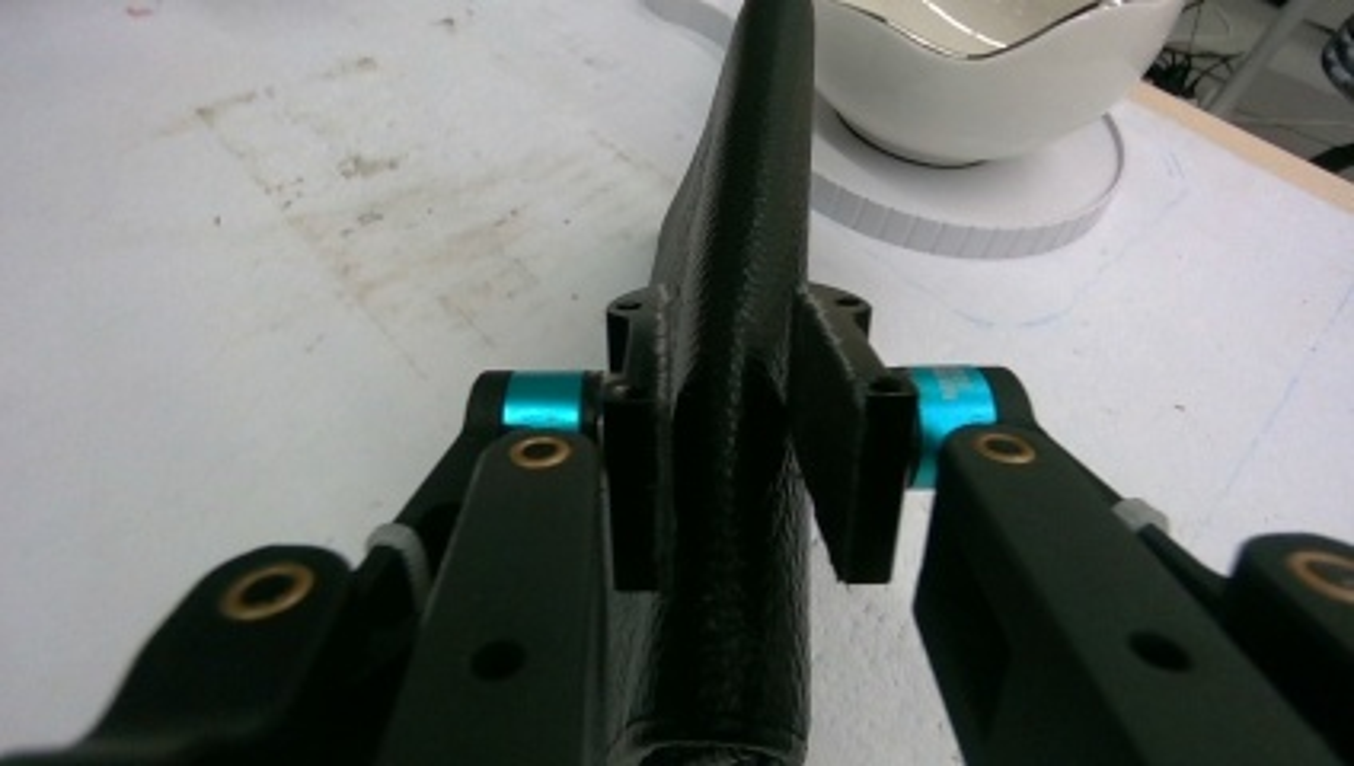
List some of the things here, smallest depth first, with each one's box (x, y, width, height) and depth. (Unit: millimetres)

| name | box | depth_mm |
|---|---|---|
| white ceramic bowl | [814, 0, 368, 166] | 228 |
| white round stand | [811, 99, 313, 160] | 271 |

